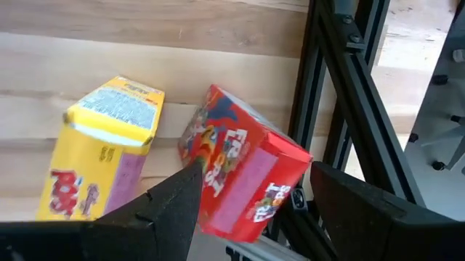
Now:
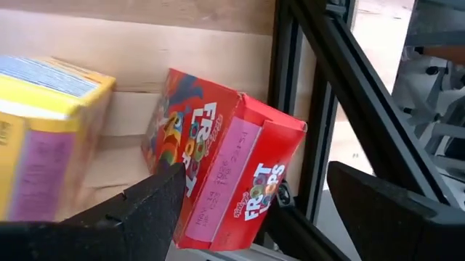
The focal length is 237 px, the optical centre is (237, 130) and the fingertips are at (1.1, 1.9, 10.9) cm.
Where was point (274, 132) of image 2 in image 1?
[285, 162]
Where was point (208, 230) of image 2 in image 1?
[227, 225]
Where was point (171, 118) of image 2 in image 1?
[207, 129]
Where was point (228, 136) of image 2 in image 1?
[252, 160]
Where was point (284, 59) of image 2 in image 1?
[308, 82]
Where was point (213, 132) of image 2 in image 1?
[241, 153]
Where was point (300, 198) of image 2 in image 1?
[313, 203]
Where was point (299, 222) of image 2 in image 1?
[308, 224]
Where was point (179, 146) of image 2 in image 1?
[212, 154]
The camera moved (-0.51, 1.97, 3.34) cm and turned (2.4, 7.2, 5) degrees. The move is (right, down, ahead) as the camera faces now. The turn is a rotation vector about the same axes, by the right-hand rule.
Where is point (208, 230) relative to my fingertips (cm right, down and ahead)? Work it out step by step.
Same point in image 1: (227, 225)
Lens distortion: small
Without the rotation = (227, 225) rotated by (-2.4, -7.2, -5) degrees = (205, 240)
Shift in y = 240 - 230 = 10 px
Pixels from centre = 240 - 130 = 110 px
Depth = (focal length · move down - pixels from centre · move ahead) / shift = (237 · 1.97 - 110 · 3.34) / 10 = (466.89 - 367.4) / 10 = 99.49 / 10 = 9.9 cm
Right of the camera = (x - centre x) · depth / focal length = (208 - 237) · 9.9 / 237 = -1.2 cm
Down from the camera = (y - centre y) · depth / focal length = (230 - 130) · 9.9 / 237 = 4.2 cm
Offset = (right, down, depth) - fingertips = (-1.2, 4.2, 9.9) - (1.1, 1.9, 10.9) = (-2.3, 2.3, -1.0) cm
Would the fingertips close on that exact spot? no
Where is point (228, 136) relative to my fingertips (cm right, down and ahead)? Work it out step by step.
Same point in image 1: (252, 160)
Lens distortion: small
Without the rotation = (252, 160) rotated by (-2.4, -7.2, -5) degrees = (225, 170)
Shift in y = 170 - 136 = 34 px
Pixels from centre = 170 - 130 = 40 px
Depth = (focal length · move down - pixels from centre · move ahead) / shift = (237 · 1.97 - 40 · 3.34) / 34 = (466.89 - 133.6) / 34 = 333.29 / 34 = 9.8 cm
Right of the camera = (x - centre x) · depth / focal length = (228 - 237) · 9.8 / 237 = -0.4 cm
Down from the camera = (y - centre y) · depth / focal length = (136 - 130) · 9.8 / 237 = 0.2 cm
Offset = (right, down, depth) - fingertips = (-0.4, 0.2, 9.8) - (1.1, 1.9, 10.9) = (-1.5, -1.7, -1.1) cm
Would the fingertips close on that exact spot? no
